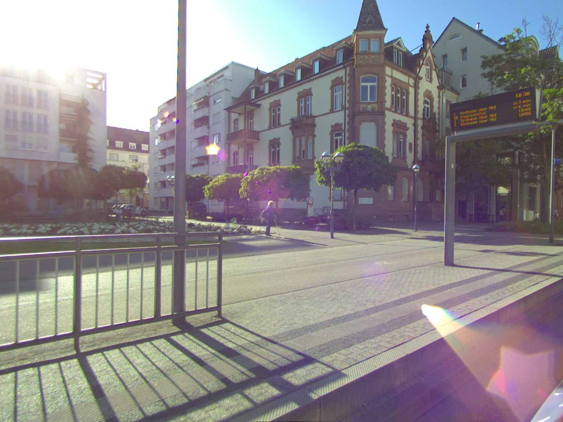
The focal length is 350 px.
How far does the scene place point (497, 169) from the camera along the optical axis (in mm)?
29102

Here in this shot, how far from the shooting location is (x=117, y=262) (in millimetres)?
9214

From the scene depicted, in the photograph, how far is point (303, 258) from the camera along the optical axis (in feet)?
30.4

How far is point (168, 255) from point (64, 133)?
4306 cm

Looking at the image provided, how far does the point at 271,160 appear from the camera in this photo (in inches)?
1541

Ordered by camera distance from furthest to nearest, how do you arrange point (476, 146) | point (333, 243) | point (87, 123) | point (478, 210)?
point (87, 123), point (478, 210), point (476, 146), point (333, 243)

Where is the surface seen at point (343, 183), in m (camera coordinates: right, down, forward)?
(3.65, -1.59, 20.50)

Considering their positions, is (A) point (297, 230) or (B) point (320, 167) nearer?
(A) point (297, 230)

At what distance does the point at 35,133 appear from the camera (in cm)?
4242

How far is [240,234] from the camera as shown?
54.7 ft

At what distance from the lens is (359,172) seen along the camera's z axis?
19.3m

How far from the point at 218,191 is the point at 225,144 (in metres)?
16.0

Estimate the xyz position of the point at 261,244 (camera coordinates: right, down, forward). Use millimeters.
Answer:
(-721, 1193, 13042)

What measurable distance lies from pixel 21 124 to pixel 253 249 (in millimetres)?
43372

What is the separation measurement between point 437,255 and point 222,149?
41070mm

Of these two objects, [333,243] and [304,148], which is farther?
[304,148]

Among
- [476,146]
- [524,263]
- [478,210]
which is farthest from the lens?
[478,210]

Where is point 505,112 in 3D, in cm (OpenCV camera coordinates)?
(450, -191, 682)

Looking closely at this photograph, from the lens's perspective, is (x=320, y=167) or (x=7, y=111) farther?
(x=7, y=111)

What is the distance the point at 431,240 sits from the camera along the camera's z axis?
14.3 metres

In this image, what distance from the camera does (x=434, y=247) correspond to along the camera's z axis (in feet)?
38.3

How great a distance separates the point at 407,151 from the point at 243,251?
25.1 metres

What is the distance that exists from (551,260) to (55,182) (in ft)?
143
